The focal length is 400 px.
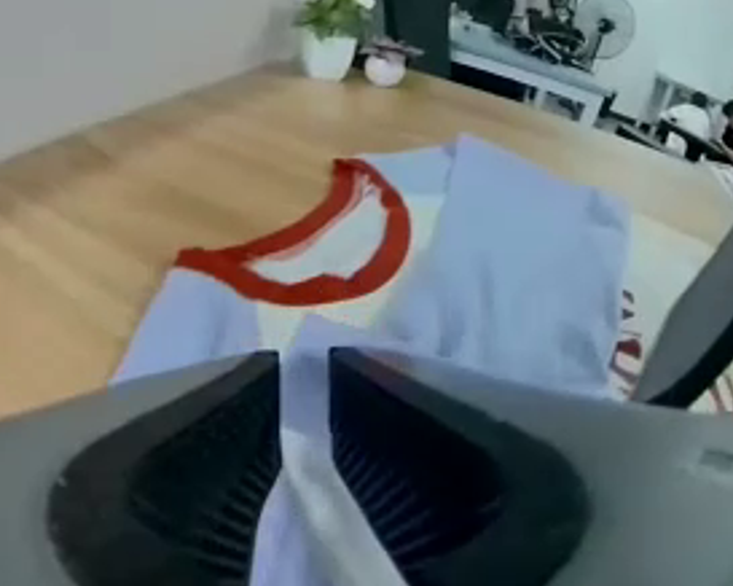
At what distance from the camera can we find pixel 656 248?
0.34m

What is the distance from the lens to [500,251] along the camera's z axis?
0.906 feet

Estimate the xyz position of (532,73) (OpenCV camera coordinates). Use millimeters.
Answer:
(609, -714, 1244)

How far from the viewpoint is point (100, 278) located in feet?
0.61

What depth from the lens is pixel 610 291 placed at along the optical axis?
0.906ft

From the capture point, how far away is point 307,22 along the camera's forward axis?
453 millimetres

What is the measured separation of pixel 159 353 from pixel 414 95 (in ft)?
1.78

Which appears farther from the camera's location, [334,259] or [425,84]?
[425,84]

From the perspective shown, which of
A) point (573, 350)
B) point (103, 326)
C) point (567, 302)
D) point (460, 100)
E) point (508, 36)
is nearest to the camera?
point (103, 326)

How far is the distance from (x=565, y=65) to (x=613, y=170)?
1249 mm

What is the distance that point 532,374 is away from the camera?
0.20 m

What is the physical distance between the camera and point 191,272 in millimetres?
197

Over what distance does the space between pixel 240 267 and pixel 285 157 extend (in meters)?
0.15

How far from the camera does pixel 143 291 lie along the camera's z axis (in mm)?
191

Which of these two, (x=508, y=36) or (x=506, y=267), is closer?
(x=506, y=267)

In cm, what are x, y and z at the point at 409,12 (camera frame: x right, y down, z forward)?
(12.0, -61.3, 76.4)

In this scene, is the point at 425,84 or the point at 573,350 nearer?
the point at 573,350

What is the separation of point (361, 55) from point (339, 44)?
6.3 centimetres

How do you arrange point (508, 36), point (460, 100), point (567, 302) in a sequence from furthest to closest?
point (508, 36), point (460, 100), point (567, 302)

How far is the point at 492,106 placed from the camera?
2.029 ft

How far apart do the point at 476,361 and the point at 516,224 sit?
0.15 meters

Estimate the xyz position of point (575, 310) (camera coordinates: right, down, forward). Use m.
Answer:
(0.128, 0.016, 0.251)

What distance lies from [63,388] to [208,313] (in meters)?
0.07
